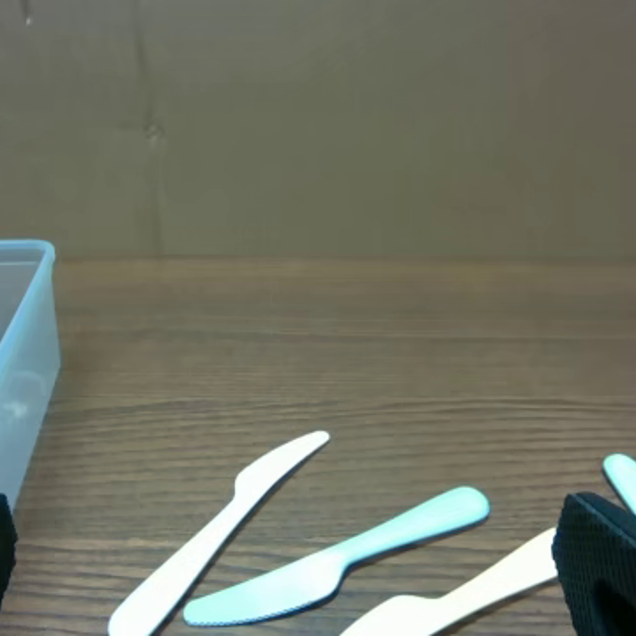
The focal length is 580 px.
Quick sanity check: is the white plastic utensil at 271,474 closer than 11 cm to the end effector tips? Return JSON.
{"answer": false}
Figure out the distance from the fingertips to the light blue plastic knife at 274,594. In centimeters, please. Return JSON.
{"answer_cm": 20.6}
